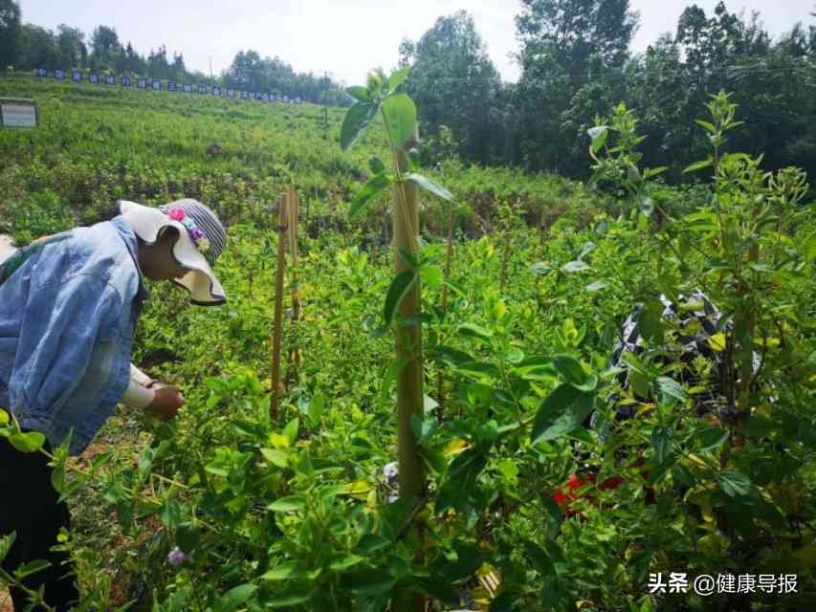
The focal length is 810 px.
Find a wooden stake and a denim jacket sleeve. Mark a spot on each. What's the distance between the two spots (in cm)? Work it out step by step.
Wooden stake: pixel (278, 304), depth ≈ 260.4 cm
Denim jacket sleeve: pixel (64, 346), depth ≈ 205.7 cm
Offset across the image ≈ 47.0 cm
Depth offset = 260.4 − 205.7 = 54.7 cm
Distance = √(offset across the image² + depth offset²) = √(47.0² + 54.7²) = 72.1 cm
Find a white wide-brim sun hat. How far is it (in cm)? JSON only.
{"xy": [185, 244], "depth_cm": 236.4}
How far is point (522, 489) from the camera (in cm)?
155.8
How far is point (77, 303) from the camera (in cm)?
207.9
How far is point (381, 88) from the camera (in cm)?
131.8
